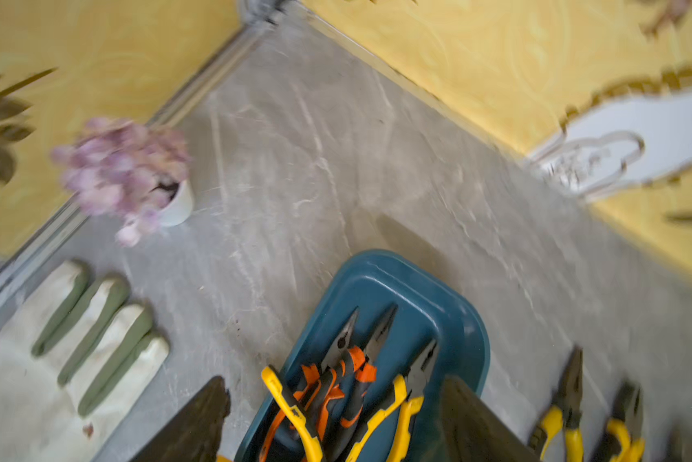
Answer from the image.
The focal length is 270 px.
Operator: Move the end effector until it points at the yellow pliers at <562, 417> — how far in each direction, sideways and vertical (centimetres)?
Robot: That's 25.9 centimetres right and 21.7 centimetres down.
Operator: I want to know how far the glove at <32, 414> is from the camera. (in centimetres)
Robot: Depth: 24.5 centimetres.
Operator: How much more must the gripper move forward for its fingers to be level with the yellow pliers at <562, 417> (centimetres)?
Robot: 12.4 centimetres ahead.
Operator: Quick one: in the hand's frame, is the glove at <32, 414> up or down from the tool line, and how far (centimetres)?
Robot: You need 15.5 centimetres down.
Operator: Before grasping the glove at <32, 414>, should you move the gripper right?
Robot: no
